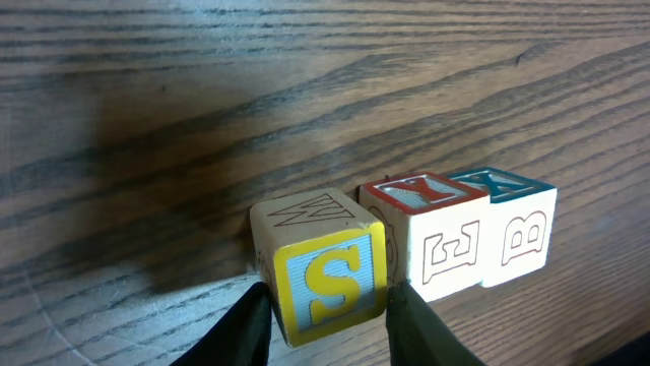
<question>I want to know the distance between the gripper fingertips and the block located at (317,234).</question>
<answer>26 mm.</answer>
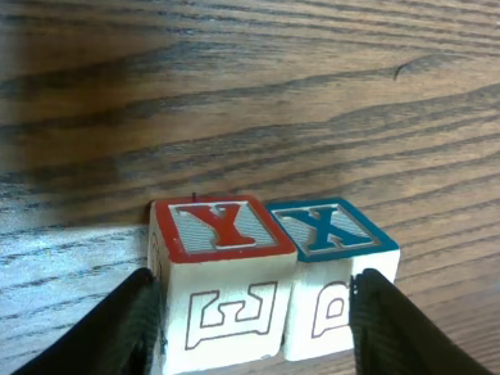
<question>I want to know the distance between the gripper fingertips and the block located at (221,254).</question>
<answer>13 mm.</answer>
